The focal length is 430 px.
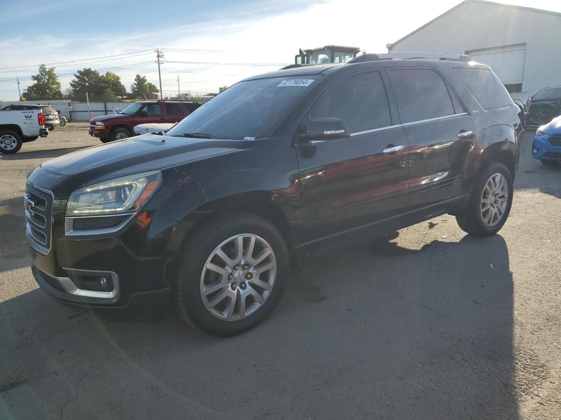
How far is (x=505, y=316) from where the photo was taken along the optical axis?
10.5ft

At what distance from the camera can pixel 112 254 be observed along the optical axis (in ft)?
8.45

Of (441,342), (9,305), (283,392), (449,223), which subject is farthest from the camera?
(449,223)

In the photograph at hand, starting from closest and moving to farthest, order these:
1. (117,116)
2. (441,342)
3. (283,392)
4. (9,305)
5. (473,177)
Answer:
(283,392) < (441,342) < (9,305) < (473,177) < (117,116)

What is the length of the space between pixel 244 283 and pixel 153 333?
0.79m

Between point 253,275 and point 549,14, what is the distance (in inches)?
1003

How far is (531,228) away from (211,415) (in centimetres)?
461

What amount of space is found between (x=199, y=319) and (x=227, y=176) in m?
0.97

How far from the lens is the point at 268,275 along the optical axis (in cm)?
311

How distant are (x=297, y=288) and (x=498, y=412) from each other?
1.89 meters

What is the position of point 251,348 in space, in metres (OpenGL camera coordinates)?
(-0.20, -0.94, -2.89)

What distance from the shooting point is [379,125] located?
3.71 metres

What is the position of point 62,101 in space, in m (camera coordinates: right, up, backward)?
(-25.69, 12.78, -50.25)

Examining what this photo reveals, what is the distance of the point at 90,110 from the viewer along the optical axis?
48125 mm

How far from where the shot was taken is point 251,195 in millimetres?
2939

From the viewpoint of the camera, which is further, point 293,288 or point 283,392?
point 293,288

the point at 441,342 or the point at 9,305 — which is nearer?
the point at 441,342

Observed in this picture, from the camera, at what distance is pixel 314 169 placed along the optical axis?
3244 mm

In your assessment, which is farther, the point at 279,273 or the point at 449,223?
the point at 449,223

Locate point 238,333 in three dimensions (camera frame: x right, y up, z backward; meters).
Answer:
(-0.30, -0.87, -3.01)

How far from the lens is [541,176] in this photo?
8.31 meters

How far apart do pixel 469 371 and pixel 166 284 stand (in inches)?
76.3

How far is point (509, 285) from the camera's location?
3732 millimetres
